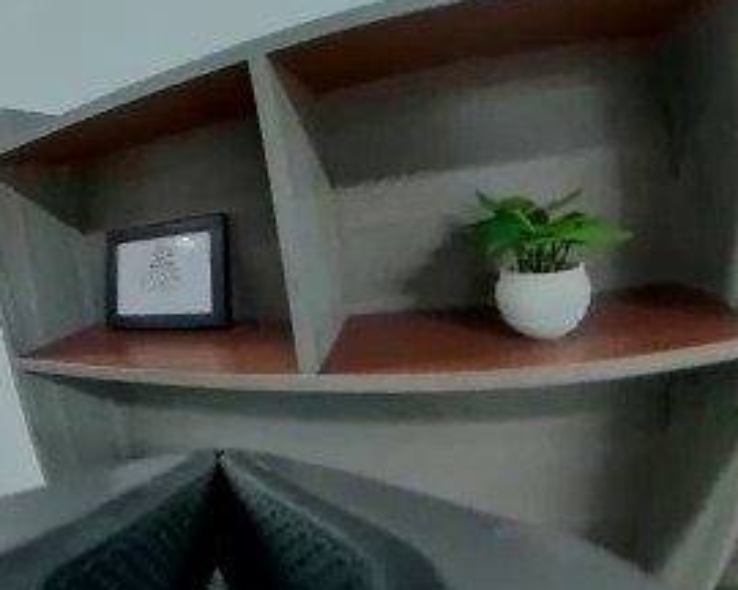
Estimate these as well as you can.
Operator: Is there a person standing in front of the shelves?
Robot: No, nobody is there.
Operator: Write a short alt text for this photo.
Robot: Gripper facing shelves with a plant and frame
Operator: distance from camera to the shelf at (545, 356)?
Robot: 10.7 inches
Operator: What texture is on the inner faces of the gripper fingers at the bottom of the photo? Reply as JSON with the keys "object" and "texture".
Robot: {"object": "gripper fingers", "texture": "small raised bumps or ridges"}
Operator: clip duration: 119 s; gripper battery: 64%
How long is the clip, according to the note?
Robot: The clip lasts 119 s.
